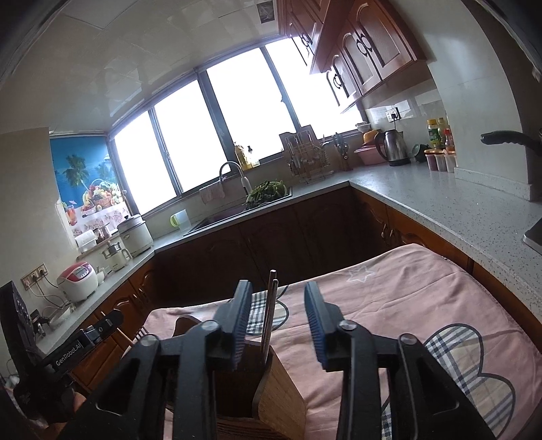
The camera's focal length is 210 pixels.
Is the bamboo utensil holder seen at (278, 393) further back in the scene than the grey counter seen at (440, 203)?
no
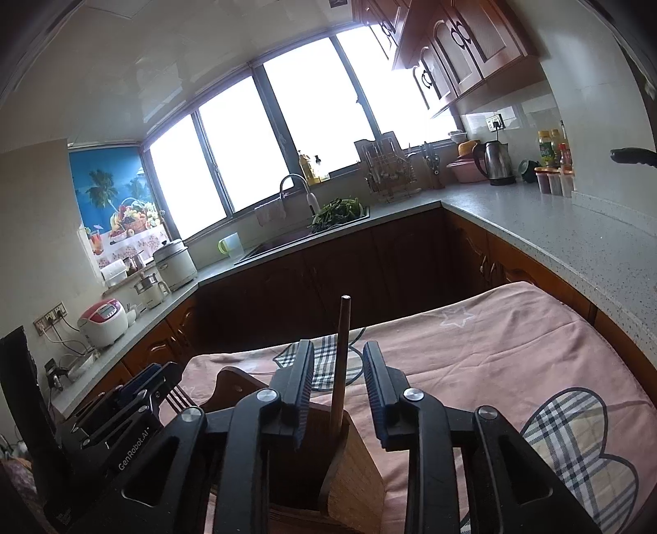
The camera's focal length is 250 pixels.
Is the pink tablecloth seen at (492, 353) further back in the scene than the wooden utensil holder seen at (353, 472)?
yes
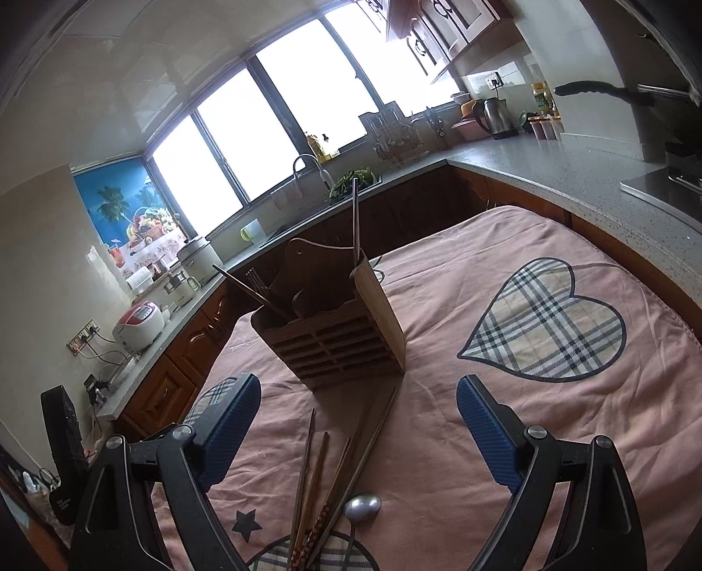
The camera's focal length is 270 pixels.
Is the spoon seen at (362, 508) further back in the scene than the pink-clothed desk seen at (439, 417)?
no
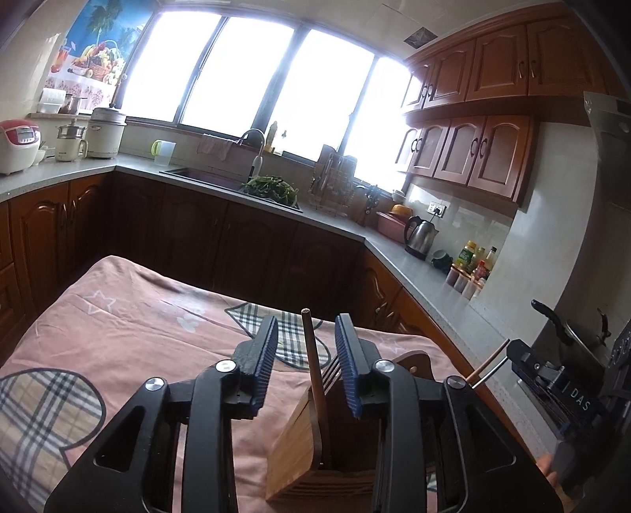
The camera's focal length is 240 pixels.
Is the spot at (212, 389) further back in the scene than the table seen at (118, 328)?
no
